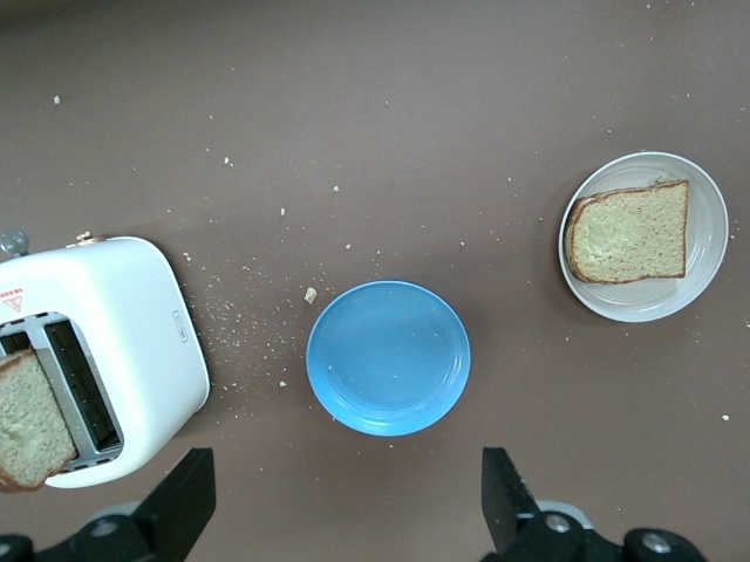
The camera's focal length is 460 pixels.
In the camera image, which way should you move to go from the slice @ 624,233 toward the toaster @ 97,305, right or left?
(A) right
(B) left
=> B
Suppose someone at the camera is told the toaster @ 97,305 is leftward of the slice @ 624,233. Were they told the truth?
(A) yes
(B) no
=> A
